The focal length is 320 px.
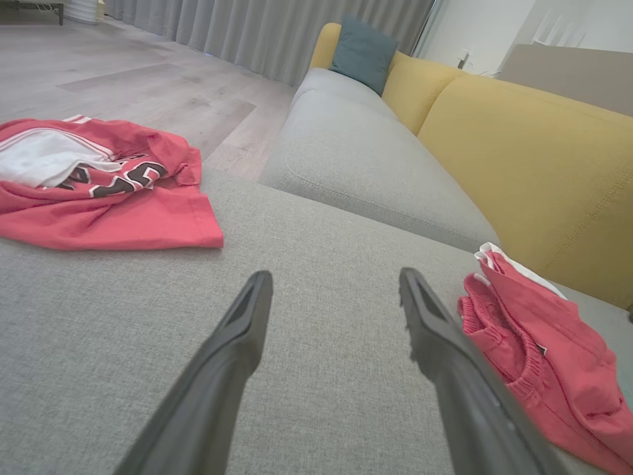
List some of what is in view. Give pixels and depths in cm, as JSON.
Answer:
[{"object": "yellow backrest", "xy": [558, 165], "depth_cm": 68.5}, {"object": "garment", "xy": [539, 357], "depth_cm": 23.0}]

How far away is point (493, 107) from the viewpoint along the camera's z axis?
1015mm

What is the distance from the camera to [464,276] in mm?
396

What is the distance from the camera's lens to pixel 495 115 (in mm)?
991

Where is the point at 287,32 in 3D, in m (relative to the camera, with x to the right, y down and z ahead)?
(-0.291, -2.049, 3.286)

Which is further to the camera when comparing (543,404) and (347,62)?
(347,62)

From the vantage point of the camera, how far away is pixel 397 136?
1147 mm

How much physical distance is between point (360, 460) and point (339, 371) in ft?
0.186

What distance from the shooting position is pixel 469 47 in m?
2.072

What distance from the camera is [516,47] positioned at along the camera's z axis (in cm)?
155.8

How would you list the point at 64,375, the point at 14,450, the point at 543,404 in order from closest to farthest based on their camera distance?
the point at 14,450 → the point at 64,375 → the point at 543,404

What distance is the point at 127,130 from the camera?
347 millimetres

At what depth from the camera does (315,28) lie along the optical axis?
128.58 inches

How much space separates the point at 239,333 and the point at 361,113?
1276 mm

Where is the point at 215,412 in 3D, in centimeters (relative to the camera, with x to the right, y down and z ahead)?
(-2.0, 3.4, 6.2)

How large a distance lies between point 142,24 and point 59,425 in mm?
4100

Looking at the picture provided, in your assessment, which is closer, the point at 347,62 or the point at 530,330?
the point at 530,330

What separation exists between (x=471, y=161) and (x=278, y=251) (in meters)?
0.944
